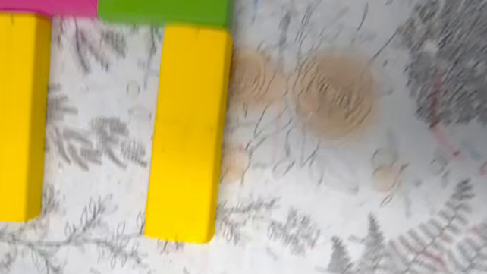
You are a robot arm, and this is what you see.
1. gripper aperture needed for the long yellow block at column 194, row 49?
0.031 m
